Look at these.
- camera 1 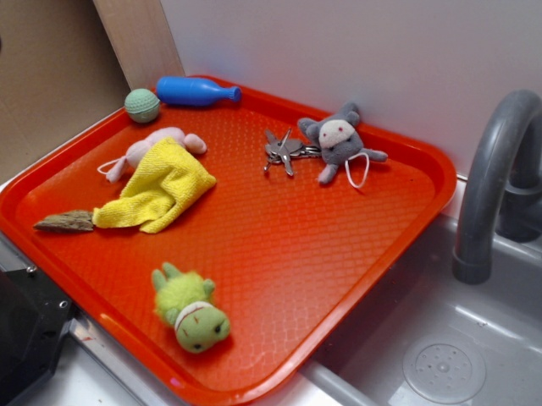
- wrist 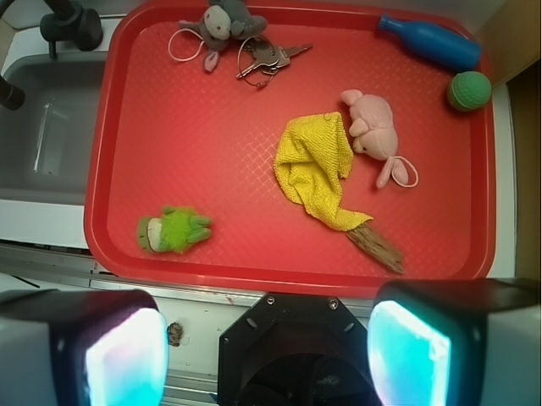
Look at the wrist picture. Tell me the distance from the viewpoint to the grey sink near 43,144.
Around 0.335 m.

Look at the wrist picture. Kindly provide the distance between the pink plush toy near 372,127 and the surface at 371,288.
Around 0.151 m.

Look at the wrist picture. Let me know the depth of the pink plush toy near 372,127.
Around 0.256 m.

